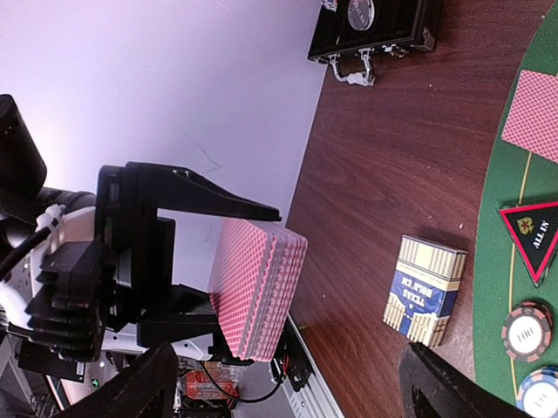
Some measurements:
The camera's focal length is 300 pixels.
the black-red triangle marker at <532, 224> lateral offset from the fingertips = 6.6 in right
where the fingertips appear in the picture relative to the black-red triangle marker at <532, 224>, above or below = below
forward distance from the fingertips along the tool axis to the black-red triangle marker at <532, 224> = 2.9 in
